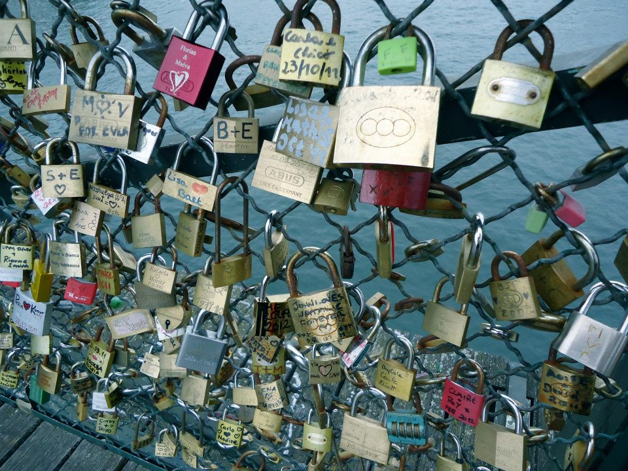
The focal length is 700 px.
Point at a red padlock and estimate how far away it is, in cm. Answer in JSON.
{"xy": [193, 64], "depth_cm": 46.6}
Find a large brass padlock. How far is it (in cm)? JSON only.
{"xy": [515, 85], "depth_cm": 38.9}
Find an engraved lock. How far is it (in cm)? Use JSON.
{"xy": [388, 116], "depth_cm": 40.6}
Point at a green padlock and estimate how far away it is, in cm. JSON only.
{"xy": [397, 53], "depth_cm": 40.4}
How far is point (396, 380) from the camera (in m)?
0.549
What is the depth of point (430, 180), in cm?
45.5
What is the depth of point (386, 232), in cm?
47.3
